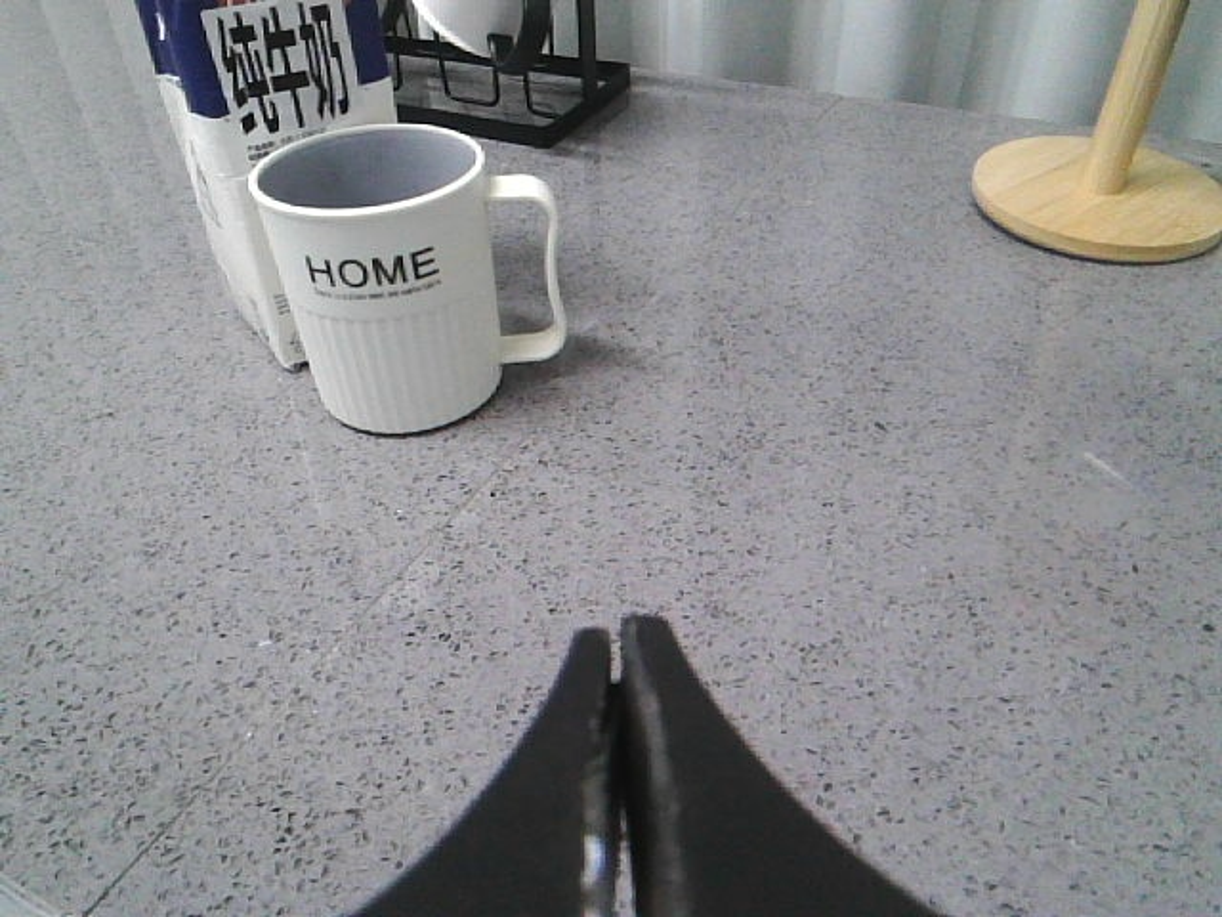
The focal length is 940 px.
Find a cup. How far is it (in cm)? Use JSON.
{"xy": [384, 277], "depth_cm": 31.7}
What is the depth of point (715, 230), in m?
0.51
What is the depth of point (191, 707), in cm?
27.1
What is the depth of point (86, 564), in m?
0.31
